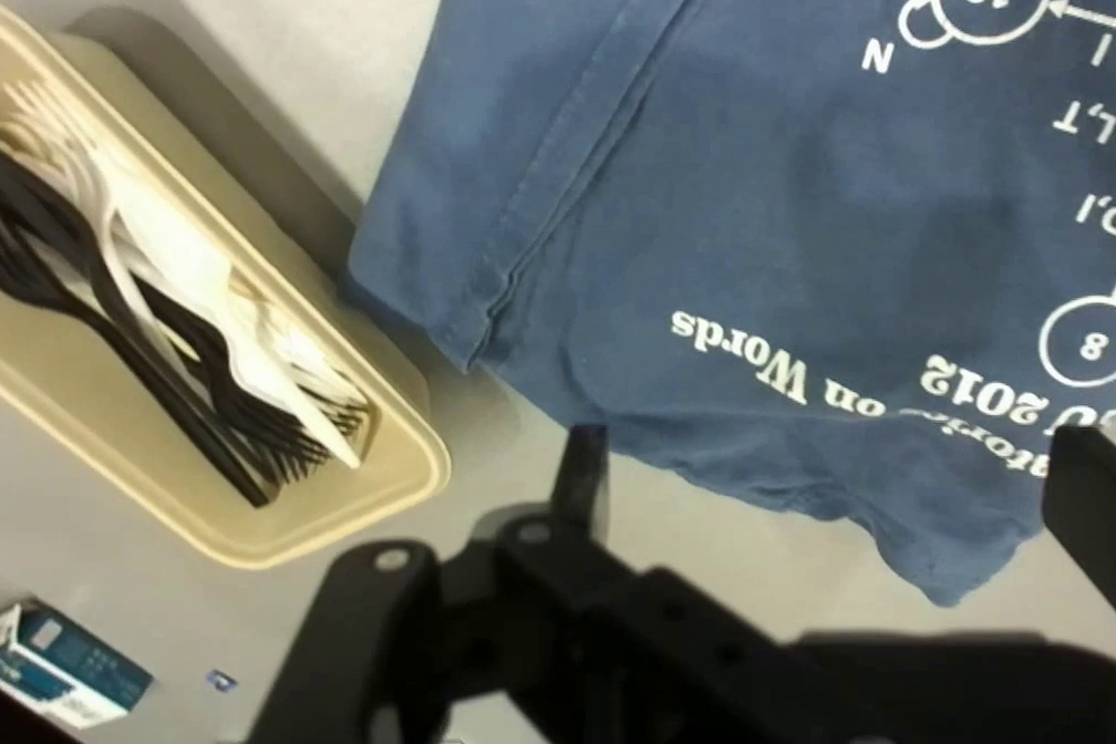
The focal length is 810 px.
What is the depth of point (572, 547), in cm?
11.3
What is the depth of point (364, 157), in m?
0.307
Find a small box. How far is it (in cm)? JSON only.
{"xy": [35, 651], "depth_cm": 51.4}
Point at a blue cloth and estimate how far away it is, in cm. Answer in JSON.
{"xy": [818, 199], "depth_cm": 24.3}
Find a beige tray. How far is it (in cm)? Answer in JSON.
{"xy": [40, 358], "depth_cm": 35.1}
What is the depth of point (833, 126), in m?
0.236
